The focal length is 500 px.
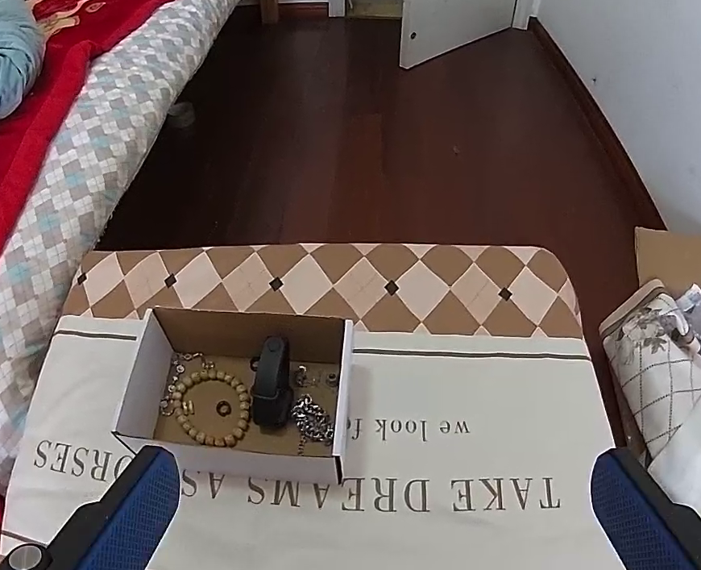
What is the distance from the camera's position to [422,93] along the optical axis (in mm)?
1641

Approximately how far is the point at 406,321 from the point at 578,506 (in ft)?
0.800

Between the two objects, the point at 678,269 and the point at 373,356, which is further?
the point at 678,269

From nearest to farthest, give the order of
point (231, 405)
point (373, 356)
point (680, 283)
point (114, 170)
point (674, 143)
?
point (231, 405)
point (373, 356)
point (114, 170)
point (680, 283)
point (674, 143)

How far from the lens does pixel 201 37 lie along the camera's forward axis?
104.6cm

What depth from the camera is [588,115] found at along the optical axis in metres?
1.552

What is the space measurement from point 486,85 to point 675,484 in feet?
4.971

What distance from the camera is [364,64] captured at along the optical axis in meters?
1.783

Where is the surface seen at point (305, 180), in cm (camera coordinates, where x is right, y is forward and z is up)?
(-12.3, 132.9, 28.4)

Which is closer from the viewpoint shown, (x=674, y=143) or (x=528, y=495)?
(x=528, y=495)

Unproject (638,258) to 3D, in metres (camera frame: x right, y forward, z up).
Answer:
(0.552, 0.843, 0.057)

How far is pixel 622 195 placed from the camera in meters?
1.322

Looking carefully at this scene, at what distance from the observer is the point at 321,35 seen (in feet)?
6.470

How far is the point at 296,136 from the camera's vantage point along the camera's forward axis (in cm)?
146.2

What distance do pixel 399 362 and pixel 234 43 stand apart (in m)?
1.942

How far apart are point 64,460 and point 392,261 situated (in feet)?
1.310

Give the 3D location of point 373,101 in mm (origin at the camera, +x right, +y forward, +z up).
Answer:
(71, 1598, 620)

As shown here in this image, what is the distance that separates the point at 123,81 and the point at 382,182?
734 millimetres

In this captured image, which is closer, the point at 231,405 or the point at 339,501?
the point at 339,501

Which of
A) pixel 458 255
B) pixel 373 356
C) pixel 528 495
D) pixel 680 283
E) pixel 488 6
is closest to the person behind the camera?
pixel 528 495

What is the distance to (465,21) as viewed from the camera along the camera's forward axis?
1800 millimetres

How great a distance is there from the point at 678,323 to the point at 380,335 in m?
0.624

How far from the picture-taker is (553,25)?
181.7 cm
